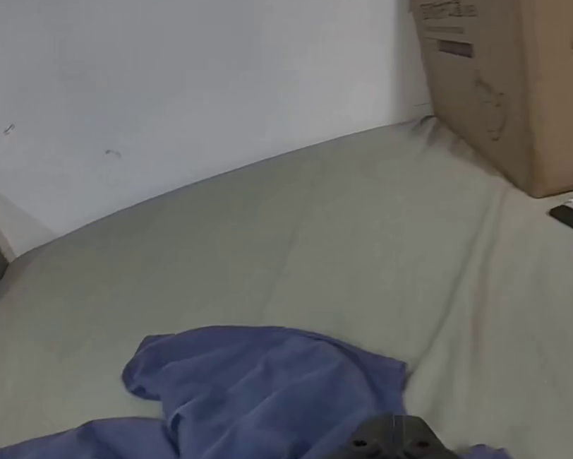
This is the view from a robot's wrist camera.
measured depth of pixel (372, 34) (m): 0.970
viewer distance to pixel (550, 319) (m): 0.322
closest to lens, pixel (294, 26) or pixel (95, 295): pixel (95, 295)
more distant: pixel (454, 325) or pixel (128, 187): pixel (128, 187)
